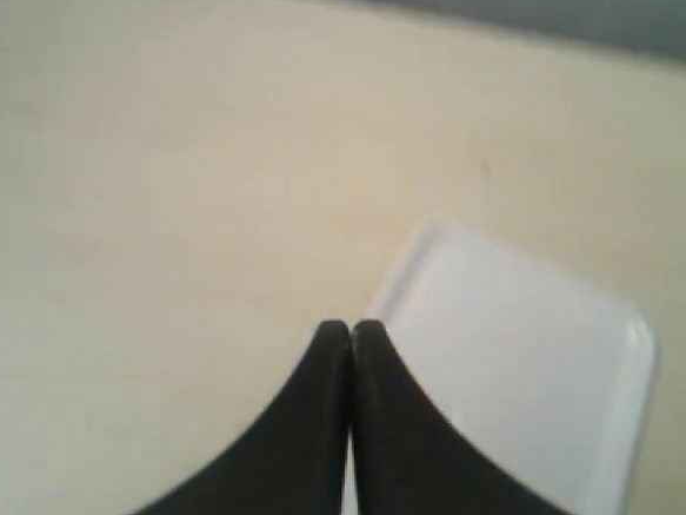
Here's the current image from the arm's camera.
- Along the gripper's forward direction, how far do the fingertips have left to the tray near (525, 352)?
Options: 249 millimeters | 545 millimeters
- 249 millimeters
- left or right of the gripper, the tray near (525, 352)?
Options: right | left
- right
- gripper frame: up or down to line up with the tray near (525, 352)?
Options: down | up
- down
